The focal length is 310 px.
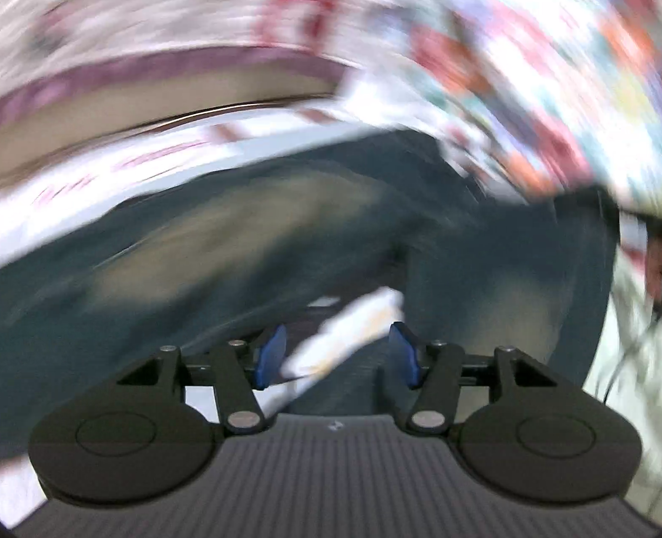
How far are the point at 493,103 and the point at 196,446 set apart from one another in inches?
26.23

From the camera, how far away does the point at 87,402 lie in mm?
55

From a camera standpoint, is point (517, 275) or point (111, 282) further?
point (517, 275)

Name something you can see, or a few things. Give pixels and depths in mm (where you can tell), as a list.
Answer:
- white strip (348, 332)
- bright patterned sheet (520, 92): 449 mm

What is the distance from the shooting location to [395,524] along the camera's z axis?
3.6 centimetres

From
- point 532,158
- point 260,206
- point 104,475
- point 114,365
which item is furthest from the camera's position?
point 532,158

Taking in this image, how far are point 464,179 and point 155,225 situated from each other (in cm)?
40.1

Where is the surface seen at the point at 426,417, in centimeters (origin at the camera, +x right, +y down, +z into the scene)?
(2.1, 3.3, 6.3)

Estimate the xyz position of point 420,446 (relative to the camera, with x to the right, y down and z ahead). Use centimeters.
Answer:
(1.8, 3.5, 5.4)

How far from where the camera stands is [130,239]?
0.225 m

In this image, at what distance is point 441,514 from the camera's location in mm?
37

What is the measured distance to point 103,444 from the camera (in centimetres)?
4.5

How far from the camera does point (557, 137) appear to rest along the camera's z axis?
1.539 ft

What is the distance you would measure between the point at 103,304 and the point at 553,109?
763 millimetres

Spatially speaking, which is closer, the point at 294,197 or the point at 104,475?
the point at 104,475

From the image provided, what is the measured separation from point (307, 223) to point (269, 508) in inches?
10.05

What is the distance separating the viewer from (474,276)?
0.914 ft

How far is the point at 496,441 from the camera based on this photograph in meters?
0.051
